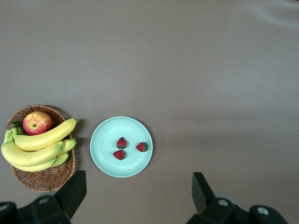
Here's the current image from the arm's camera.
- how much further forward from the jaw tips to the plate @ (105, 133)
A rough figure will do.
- approx. 0.42 m
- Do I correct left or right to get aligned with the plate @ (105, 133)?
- left
